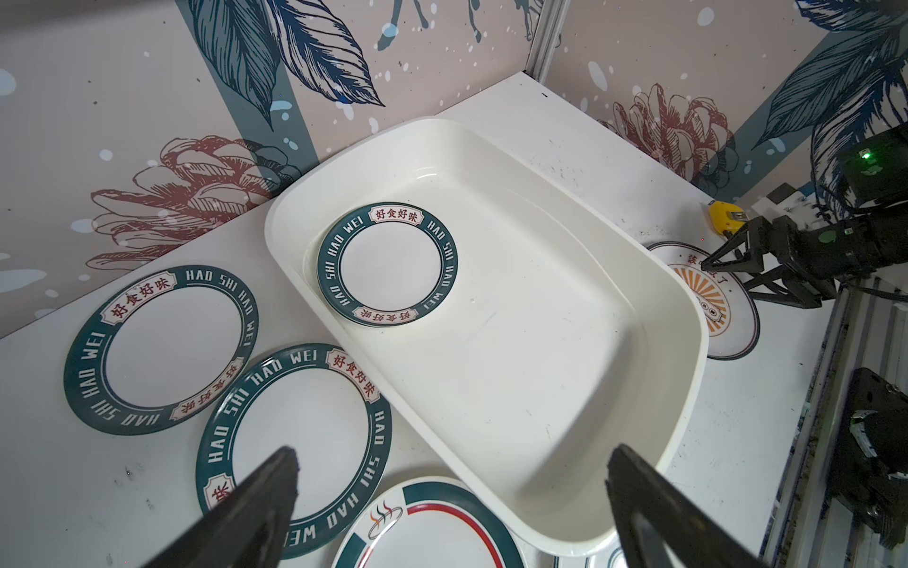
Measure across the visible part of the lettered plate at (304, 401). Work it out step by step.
Physical size ≈ 17.7 cm
Endpoints: (223, 401), (374, 489)
Size in the image = √((374 − 223)² + (489 − 401)²) = 175 px
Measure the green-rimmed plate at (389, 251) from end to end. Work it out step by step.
Physical size ≈ 17.9 cm
Endpoints: (318, 264), (457, 264)
Size in the image = 457 − 318 = 139 px
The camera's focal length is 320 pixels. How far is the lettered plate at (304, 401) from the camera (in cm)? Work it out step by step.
Distance = focal length × physical size / size in the image = 320 × 17.7 / 175 = 32.4 cm
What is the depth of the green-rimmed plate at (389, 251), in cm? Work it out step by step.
Distance = focal length × physical size / size in the image = 320 × 17.9 / 139 = 41.2 cm
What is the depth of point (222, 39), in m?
0.35
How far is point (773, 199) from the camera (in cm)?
44.4
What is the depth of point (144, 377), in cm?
33.8
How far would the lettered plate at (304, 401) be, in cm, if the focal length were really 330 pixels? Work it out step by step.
Distance = focal length × physical size / size in the image = 330 × 17.7 / 175 = 33.4 cm
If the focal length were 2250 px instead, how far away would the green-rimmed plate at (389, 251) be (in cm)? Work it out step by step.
Distance = focal length × physical size / size in the image = 2250 × 17.9 / 139 = 289.7 cm
